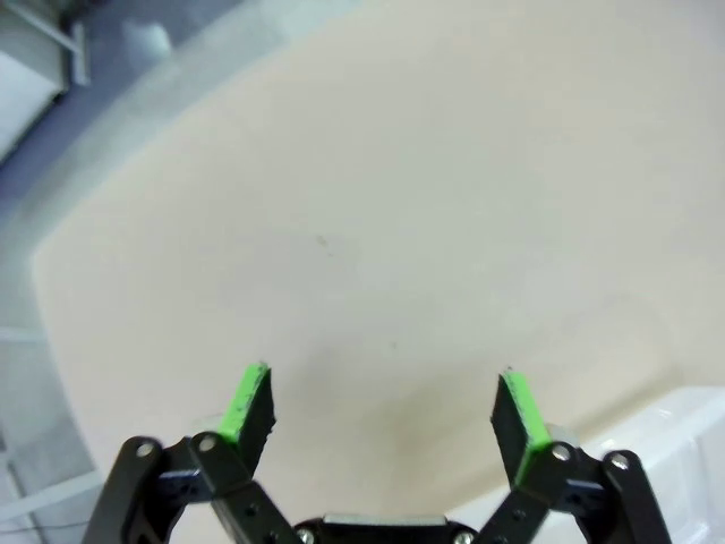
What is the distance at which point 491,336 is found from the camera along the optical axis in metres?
0.269

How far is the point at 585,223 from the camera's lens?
261mm

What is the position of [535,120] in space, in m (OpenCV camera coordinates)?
(0.129, -0.117, 0.272)

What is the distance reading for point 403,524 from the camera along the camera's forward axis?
0.250 ft

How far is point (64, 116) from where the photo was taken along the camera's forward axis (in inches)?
61.51

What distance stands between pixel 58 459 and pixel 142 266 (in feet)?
6.152

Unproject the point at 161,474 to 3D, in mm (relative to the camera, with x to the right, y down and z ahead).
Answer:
(-51, 49, 87)

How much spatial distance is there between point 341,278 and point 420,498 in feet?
0.564

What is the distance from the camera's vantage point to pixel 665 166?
25.0 centimetres

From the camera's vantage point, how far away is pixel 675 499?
0.229m

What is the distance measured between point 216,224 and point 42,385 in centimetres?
188.2

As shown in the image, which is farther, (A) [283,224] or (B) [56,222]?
(B) [56,222]

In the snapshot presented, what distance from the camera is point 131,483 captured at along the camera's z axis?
7.7cm

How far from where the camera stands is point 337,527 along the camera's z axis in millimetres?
76

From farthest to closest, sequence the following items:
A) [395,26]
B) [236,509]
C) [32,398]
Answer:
[32,398]
[395,26]
[236,509]

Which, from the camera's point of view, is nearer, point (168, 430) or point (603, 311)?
point (603, 311)

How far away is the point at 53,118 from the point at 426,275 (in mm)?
2251

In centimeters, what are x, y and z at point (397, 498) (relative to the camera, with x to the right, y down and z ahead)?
(2.5, 16.2, 27.2)

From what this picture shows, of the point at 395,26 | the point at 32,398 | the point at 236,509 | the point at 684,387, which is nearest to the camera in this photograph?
the point at 236,509

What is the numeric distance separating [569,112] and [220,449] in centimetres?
31.0

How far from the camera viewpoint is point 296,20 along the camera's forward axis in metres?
1.347

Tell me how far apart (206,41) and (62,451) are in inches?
76.05
